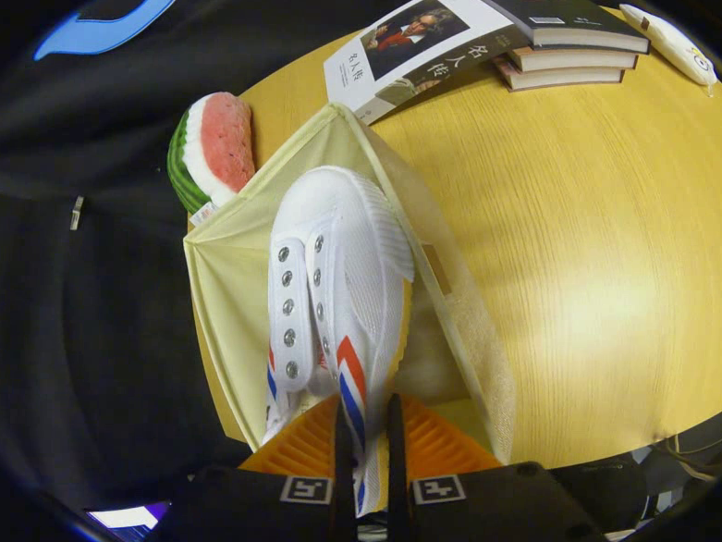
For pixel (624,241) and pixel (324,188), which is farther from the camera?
Pixel (624,241)
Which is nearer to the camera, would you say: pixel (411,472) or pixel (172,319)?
Pixel (411,472)
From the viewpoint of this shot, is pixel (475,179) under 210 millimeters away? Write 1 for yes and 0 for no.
0
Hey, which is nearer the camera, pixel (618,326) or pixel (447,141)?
Pixel (618,326)
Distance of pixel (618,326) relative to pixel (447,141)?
~302 millimeters
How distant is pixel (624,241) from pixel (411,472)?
~304 millimeters
